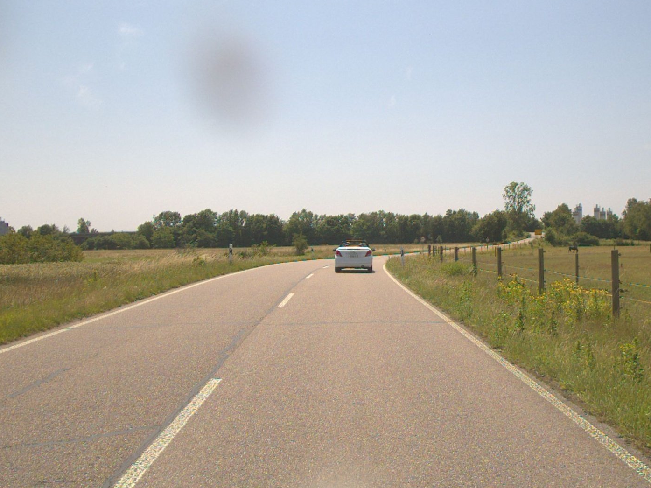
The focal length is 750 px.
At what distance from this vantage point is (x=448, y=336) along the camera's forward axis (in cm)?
1144

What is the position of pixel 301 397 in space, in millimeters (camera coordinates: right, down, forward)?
(-219, 1365, 7063)

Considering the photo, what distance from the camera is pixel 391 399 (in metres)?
6.98

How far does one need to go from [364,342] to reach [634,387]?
4746 millimetres

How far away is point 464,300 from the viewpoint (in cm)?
1462

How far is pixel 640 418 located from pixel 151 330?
329 inches

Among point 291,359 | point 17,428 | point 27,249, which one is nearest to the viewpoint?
point 17,428

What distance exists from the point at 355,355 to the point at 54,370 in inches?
140

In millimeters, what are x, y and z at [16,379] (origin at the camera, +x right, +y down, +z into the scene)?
(-3305, 1378, 8289)

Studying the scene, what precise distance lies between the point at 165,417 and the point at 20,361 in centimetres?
390

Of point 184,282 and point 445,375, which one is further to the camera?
point 184,282

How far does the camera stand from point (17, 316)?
13469 millimetres

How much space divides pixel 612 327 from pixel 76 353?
303 inches

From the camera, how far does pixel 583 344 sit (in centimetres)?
917

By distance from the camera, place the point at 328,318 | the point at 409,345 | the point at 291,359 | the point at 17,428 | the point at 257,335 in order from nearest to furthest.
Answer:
1. the point at 17,428
2. the point at 291,359
3. the point at 409,345
4. the point at 257,335
5. the point at 328,318

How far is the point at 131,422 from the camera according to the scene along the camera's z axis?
20.3ft

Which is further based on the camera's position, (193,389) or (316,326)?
(316,326)

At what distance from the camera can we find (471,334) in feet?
38.5

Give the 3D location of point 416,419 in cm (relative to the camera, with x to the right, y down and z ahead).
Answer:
(75, 137, 617)

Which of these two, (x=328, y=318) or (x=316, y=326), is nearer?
(x=316, y=326)

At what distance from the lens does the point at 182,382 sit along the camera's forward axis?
7.91 metres

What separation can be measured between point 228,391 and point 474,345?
436cm

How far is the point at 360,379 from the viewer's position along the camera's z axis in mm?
7932
